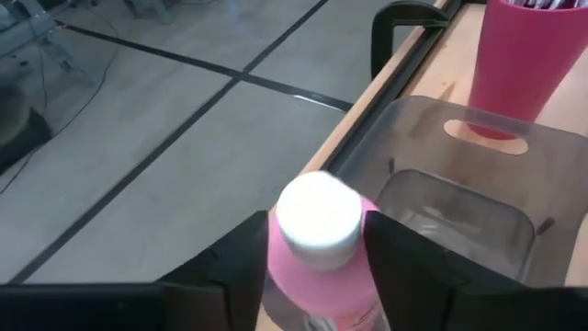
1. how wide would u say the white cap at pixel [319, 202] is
roughly 3.0 cm
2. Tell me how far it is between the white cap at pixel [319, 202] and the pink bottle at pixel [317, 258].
roughly 1.8 cm
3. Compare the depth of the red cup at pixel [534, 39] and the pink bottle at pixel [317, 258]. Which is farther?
the red cup
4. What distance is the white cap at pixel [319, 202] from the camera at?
roughly 9.7 cm
